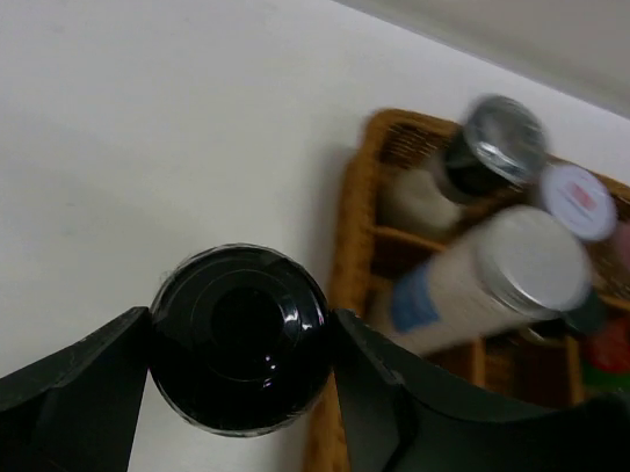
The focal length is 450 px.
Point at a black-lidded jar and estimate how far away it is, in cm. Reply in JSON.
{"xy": [241, 357], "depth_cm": 13.1}
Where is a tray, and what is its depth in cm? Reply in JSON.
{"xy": [375, 253], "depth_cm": 35.9}
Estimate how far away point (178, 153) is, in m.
0.389
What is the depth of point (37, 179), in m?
0.351
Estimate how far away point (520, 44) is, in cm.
54.4
